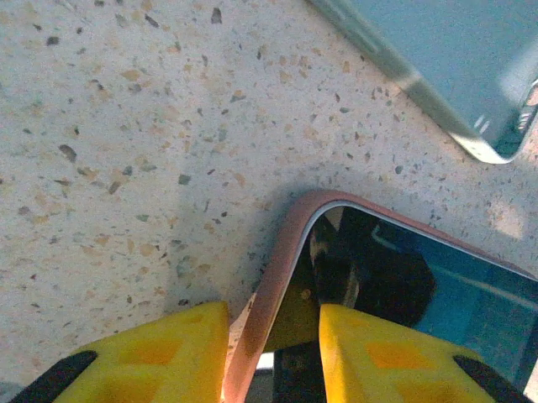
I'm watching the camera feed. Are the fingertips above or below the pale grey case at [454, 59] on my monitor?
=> Below
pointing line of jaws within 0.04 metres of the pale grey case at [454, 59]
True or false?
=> False
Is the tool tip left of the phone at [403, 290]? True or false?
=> True
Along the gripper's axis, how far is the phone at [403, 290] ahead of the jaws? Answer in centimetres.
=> About 2.1 centimetres
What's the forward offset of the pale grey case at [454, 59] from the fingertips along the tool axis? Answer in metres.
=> About 0.057 metres
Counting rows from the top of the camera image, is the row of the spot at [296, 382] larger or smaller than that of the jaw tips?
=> Larger
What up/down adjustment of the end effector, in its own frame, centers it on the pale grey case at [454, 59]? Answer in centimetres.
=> Up: 6.6 centimetres
